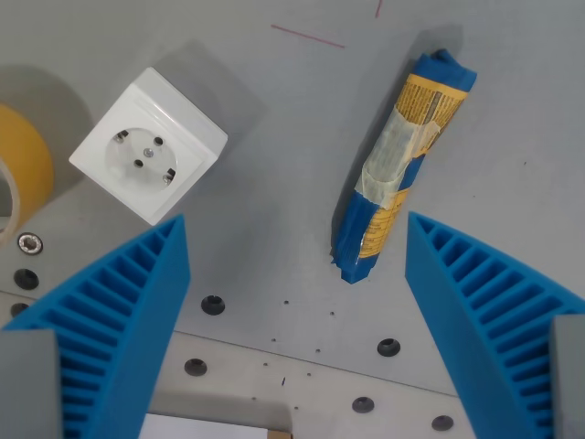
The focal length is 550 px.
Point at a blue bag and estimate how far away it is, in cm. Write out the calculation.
Position in the image: (400, 167)
Endpoints: (338, 266), (453, 57)
Apparent span = √((453 − 338)² + (266 − 57)²) = 239 px
True span ≈ 14.5 cm
Depth = focal length × true span ÷ apparent span = 550 × 14.5 ÷ 239 = 33.4 cm
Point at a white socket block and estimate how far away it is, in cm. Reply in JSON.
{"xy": [148, 145], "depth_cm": 32.2}
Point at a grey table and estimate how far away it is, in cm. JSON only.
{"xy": [302, 136], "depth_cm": 35.5}
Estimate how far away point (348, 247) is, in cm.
35.8
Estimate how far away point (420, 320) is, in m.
0.42
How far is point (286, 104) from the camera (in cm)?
34.6
